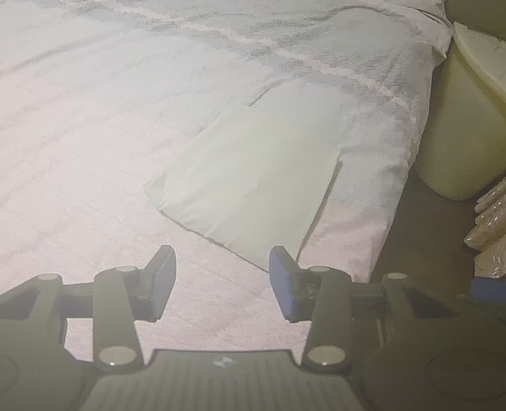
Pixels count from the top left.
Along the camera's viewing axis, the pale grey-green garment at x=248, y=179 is 49.0 cm out.
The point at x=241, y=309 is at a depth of 41.4 cm.
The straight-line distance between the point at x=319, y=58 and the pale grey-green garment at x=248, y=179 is 31.7 cm.
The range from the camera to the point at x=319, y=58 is 63.9 cm.
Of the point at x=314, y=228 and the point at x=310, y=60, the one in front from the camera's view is the point at x=314, y=228.
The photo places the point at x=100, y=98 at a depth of 55.6 cm.
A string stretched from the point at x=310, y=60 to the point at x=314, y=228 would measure 34.5 cm.
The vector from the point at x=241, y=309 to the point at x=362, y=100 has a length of 41.7 cm.
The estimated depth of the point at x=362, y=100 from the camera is 60.0 cm.
